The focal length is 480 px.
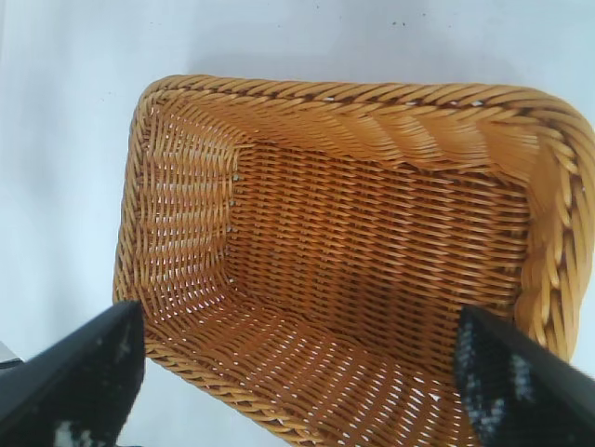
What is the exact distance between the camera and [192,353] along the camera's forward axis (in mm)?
302

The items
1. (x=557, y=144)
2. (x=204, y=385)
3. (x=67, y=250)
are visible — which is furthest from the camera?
(x=67, y=250)

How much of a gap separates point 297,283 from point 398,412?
114 millimetres

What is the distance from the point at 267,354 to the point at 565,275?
7.46 inches

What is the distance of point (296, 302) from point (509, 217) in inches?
6.16

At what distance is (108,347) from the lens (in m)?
0.10

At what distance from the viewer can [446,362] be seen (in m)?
0.28

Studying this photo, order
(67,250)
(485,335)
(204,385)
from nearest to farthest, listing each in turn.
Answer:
(485,335)
(204,385)
(67,250)

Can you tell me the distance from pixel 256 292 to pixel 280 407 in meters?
0.12

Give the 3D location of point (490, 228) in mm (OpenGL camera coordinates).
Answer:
(104, -7, -261)

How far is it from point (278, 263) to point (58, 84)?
34.5cm

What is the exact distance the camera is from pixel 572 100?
0.807 ft

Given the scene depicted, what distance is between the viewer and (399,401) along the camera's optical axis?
264mm

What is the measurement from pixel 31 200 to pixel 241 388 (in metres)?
0.41

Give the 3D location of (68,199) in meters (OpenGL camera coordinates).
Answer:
(-0.250, 0.017, -0.506)

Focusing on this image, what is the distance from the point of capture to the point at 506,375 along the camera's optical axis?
96 mm

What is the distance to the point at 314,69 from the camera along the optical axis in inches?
12.89

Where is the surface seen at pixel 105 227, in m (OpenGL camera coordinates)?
(-0.196, -0.012, -0.471)

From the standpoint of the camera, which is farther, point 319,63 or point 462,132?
point 319,63

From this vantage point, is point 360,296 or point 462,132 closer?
point 462,132

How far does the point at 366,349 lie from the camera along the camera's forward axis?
0.31m

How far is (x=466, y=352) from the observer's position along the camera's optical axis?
113 millimetres
